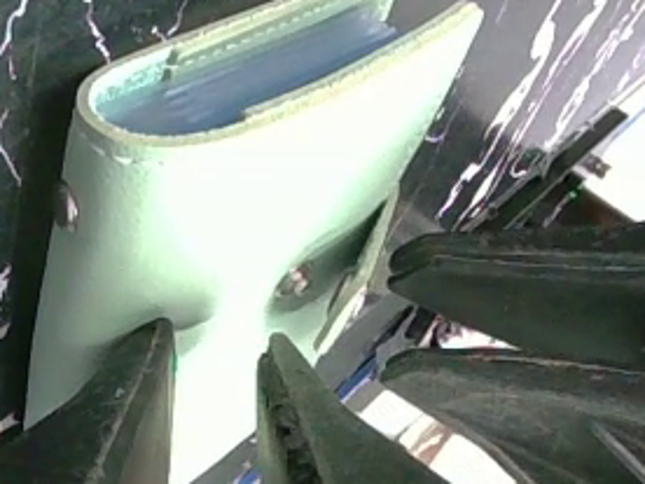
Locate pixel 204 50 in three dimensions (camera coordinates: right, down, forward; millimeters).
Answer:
(-16, -27, 126)

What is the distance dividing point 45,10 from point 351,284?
0.332 ft

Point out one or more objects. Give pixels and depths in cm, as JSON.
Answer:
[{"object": "card holder", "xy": [237, 183], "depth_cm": 12.1}]

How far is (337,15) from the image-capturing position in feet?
0.495

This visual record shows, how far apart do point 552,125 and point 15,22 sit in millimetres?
339

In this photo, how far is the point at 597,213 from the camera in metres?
0.489

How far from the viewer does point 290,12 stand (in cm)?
13.8

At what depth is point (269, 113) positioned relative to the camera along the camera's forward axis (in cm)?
11.8

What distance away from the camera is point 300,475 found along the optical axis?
0.086 m

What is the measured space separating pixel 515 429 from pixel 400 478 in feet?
0.314

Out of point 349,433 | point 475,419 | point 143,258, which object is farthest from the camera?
point 475,419

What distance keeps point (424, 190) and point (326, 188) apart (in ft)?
0.493

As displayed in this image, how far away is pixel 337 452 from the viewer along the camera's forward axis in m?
0.092

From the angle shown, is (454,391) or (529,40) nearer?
(454,391)

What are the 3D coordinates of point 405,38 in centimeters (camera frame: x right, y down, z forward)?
(1.2, -3.0, 13.7)

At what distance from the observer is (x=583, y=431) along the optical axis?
0.172 metres

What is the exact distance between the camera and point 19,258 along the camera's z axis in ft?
0.408

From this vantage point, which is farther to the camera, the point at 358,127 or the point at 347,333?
the point at 347,333
